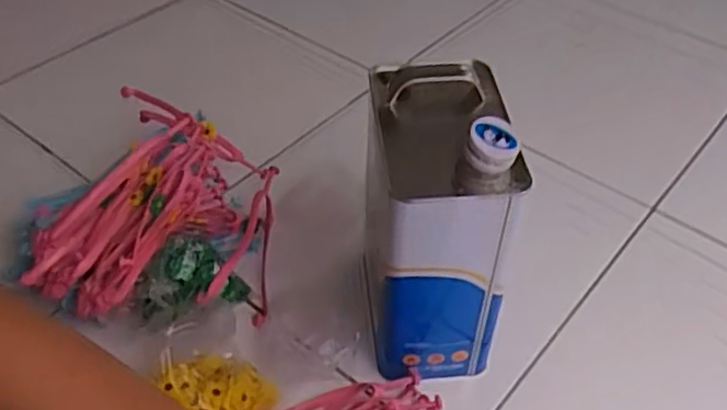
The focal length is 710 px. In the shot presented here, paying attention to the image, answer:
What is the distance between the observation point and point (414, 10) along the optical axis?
143.1cm

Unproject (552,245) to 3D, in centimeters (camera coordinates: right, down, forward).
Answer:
(20.6, 4.4, 77.1)

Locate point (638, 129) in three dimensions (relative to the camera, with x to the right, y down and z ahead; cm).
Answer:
(40.0, -10.9, 102.8)

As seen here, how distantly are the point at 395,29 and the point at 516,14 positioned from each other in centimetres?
43.7

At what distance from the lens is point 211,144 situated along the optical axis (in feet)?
2.454

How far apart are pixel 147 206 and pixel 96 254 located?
65 millimetres

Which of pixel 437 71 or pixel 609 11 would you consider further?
pixel 609 11

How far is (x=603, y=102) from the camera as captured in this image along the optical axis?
1063 mm

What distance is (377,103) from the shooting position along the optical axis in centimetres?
56.0

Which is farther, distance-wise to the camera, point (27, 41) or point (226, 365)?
point (27, 41)

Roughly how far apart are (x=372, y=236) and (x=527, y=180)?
0.265 m

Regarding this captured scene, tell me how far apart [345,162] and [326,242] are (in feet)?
0.339

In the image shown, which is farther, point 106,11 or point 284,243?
point 106,11

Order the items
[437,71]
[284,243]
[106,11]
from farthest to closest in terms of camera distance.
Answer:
[106,11], [284,243], [437,71]

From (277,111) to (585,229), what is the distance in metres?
0.512

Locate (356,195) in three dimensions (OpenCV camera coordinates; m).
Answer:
(-0.008, -0.010, 0.758)

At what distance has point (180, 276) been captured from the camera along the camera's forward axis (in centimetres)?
66.2

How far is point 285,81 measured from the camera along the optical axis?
3.526 ft

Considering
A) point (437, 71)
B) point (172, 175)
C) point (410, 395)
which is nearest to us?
point (437, 71)

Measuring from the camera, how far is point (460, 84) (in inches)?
22.44

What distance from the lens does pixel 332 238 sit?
2.529 ft

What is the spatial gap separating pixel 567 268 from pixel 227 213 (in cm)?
37.1

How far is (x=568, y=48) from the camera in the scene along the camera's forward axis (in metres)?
1.085
